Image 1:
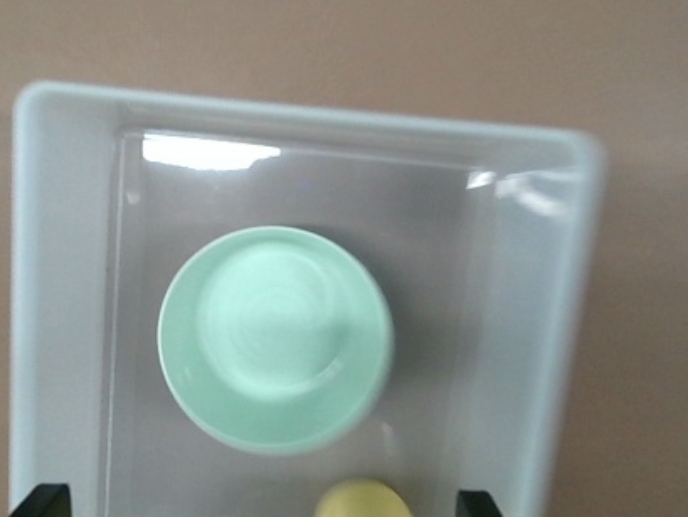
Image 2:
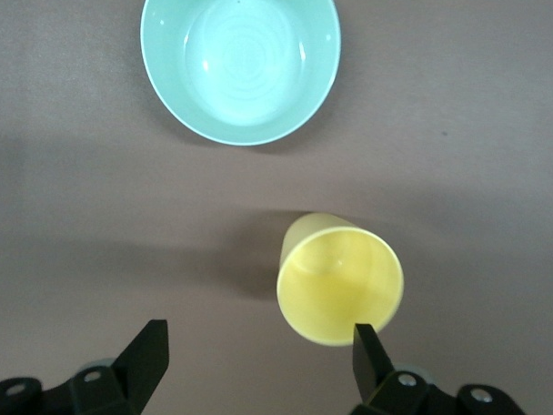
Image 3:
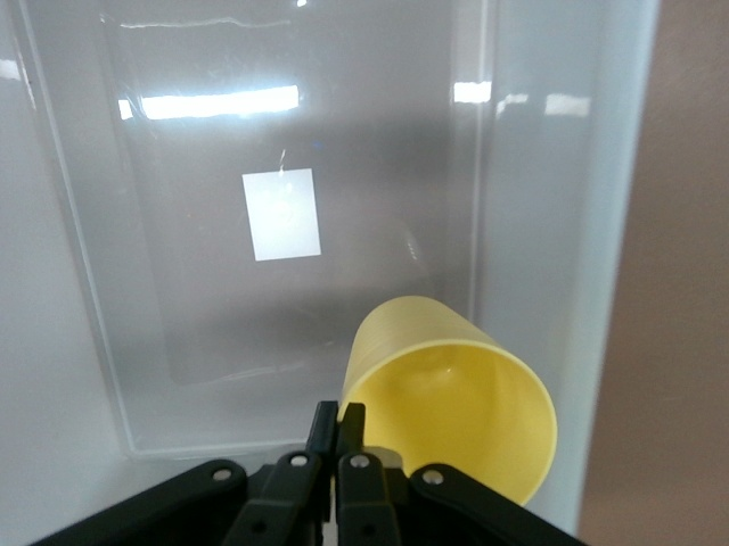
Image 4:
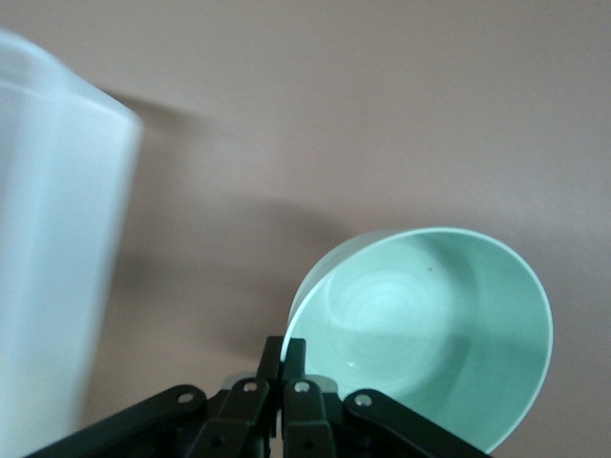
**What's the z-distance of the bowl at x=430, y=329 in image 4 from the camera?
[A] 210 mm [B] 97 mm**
[A] 210 mm

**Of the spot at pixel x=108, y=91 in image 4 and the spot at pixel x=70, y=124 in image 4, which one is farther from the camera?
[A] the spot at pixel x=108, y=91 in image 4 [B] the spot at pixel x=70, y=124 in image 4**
[A] the spot at pixel x=108, y=91 in image 4

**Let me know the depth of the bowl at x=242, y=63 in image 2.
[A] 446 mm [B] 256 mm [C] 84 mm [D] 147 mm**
[B] 256 mm

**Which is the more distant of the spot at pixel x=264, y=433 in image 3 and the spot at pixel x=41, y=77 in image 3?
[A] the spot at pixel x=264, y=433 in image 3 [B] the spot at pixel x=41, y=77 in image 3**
[A] the spot at pixel x=264, y=433 in image 3

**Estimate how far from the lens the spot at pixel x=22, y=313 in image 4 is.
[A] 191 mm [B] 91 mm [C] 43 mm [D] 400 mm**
[A] 191 mm

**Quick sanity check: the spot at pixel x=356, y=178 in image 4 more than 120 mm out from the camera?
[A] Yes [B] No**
[A] Yes

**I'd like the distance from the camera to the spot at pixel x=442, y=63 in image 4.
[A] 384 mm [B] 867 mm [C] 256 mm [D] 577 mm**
[C] 256 mm

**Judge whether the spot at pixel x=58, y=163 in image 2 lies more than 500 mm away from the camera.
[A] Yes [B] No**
[B] No

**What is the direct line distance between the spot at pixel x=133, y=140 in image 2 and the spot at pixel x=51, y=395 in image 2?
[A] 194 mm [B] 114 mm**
[A] 194 mm

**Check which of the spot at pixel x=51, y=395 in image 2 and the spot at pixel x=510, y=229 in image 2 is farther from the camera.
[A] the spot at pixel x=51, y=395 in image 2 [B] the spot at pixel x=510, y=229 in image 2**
[B] the spot at pixel x=510, y=229 in image 2

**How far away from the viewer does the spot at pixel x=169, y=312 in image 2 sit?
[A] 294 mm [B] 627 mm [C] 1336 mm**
[A] 294 mm

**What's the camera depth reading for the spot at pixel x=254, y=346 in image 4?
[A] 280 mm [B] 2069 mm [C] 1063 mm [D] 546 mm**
[A] 280 mm

